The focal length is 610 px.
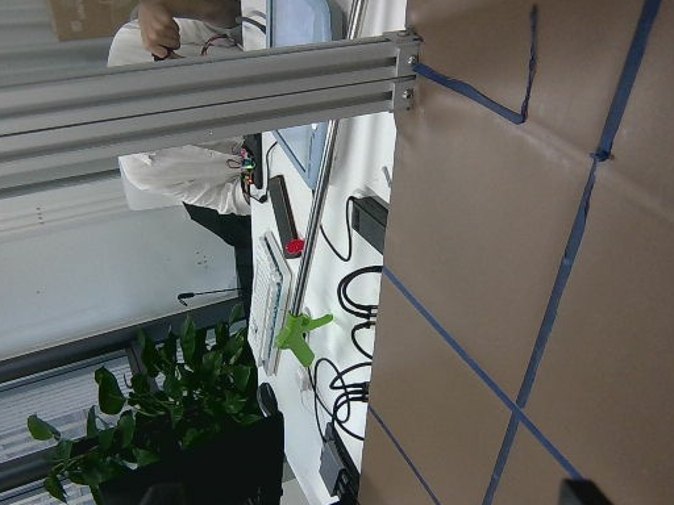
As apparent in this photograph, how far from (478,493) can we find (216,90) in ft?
1.583

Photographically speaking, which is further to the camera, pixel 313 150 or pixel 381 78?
pixel 313 150

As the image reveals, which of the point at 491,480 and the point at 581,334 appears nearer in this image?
the point at 581,334

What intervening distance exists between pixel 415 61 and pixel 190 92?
200 mm

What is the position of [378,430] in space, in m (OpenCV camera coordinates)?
(0.058, 0.250, 0.847)

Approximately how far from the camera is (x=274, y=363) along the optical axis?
57.77 inches

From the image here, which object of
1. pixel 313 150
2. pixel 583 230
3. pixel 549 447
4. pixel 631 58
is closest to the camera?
pixel 631 58

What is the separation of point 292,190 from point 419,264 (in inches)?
20.34

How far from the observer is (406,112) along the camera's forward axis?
581 mm

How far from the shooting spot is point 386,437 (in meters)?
0.829

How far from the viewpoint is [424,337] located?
66.4cm

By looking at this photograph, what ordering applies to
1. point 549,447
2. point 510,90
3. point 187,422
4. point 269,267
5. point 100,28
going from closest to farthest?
point 510,90
point 549,447
point 269,267
point 100,28
point 187,422

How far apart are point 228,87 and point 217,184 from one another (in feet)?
3.940

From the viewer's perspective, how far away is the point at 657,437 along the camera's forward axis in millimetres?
413

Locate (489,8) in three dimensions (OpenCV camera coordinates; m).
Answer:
(0.113, -0.182, 0.461)

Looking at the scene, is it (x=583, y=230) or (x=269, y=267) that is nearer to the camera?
(x=583, y=230)

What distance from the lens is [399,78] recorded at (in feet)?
1.785

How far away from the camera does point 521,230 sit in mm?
485

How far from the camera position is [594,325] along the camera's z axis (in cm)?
44.0

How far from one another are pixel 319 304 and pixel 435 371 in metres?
0.469

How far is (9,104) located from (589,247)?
0.414 metres

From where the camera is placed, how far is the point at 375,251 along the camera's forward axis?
0.867 meters

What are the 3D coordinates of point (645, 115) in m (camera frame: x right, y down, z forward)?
(0.183, -0.082, 0.366)
